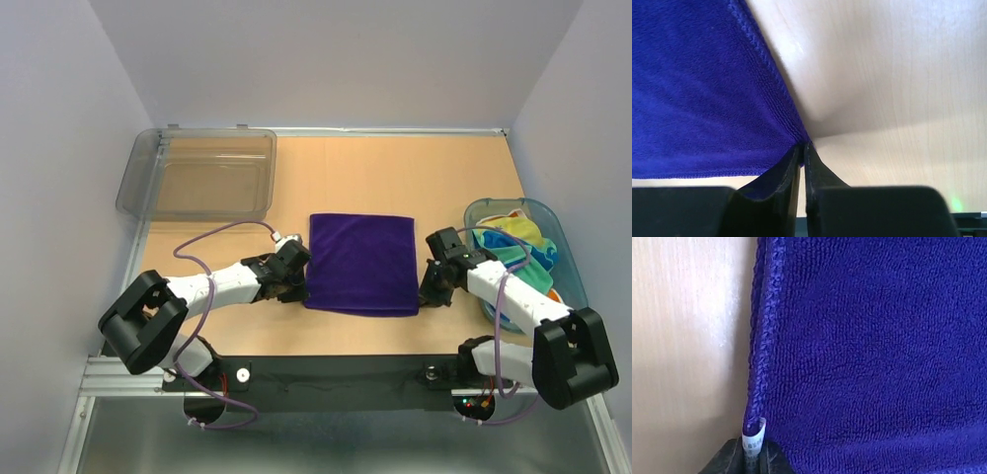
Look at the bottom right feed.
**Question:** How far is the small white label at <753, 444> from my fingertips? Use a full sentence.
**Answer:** Measured at the fingertips, my distance to the small white label at <753, 444> is 1.2 centimeters.

